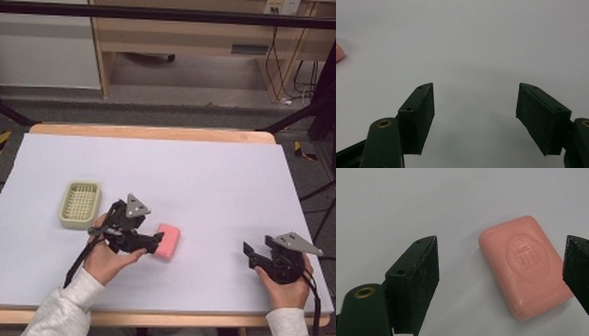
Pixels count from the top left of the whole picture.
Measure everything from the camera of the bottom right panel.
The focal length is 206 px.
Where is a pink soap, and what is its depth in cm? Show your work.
Location: (525, 266)
Endpoints: (505, 222), (547, 310)
Apparent span = √((547 − 505)² + (310 − 222)²) = 98 px
Real span ≈ 7.6 cm
Distance from the camera = focal length × real span / apparent span = 206 × 7.6 / 98 = 16.0 cm
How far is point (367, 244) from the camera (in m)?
0.19
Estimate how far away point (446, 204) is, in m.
0.22
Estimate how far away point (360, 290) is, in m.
0.07
